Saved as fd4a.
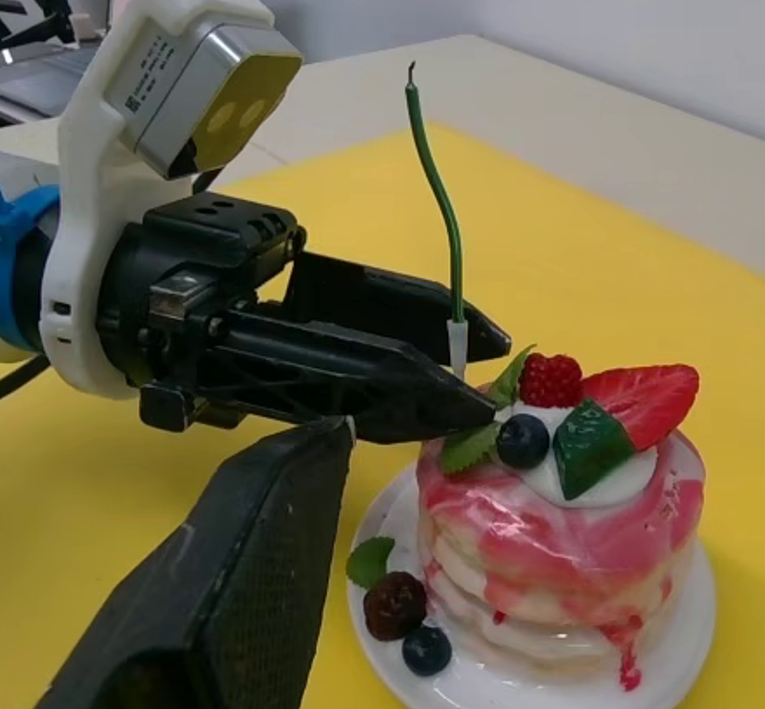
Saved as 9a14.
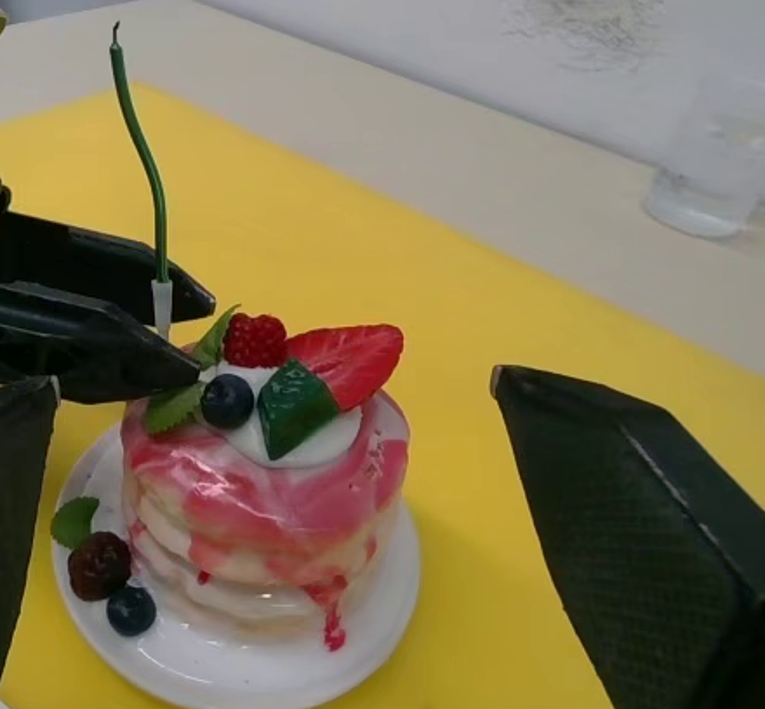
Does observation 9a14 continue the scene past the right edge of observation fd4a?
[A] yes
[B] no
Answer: [A] yes
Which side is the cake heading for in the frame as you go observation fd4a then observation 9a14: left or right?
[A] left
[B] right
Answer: [A] left
